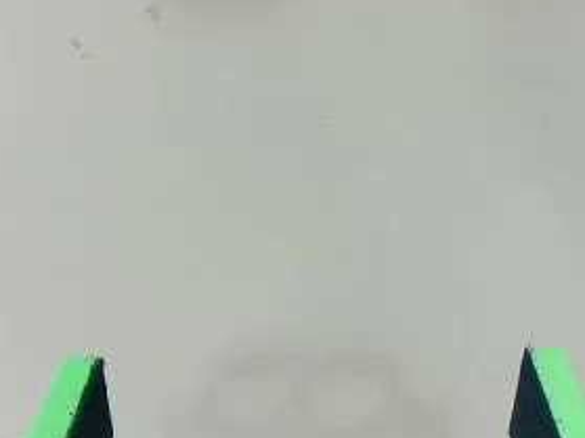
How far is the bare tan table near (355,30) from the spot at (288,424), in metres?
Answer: Measured in 3D, the distance from the bare tan table near (355,30) to the spot at (288,424) is 0.239 metres.
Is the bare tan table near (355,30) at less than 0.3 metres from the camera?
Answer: no
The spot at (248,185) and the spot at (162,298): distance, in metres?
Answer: The actual distance between the spot at (248,185) and the spot at (162,298) is close to 0.087 metres.
